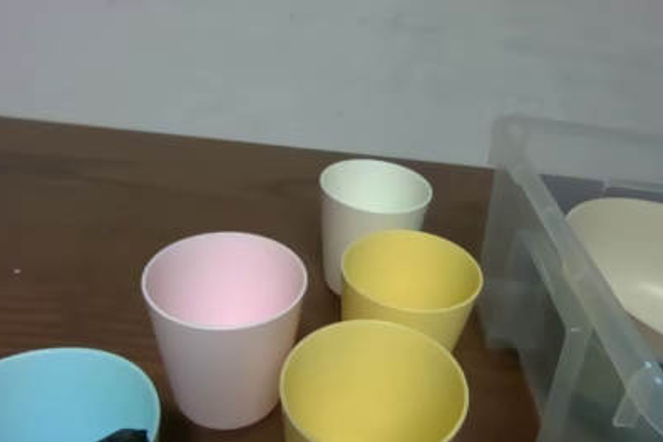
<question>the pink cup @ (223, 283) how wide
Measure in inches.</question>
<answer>Roughly 2.7 in.</answer>
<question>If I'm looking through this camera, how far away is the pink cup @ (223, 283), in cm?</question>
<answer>Roughly 29.5 cm.</answer>
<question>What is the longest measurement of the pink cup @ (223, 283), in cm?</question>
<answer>Roughly 9.9 cm.</answer>
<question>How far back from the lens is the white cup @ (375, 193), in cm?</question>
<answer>Roughly 39.0 cm.</answer>
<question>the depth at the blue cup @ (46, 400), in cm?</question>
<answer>Roughly 20.9 cm.</answer>
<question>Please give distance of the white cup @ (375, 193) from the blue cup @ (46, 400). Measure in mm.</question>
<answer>Roughly 240 mm.</answer>
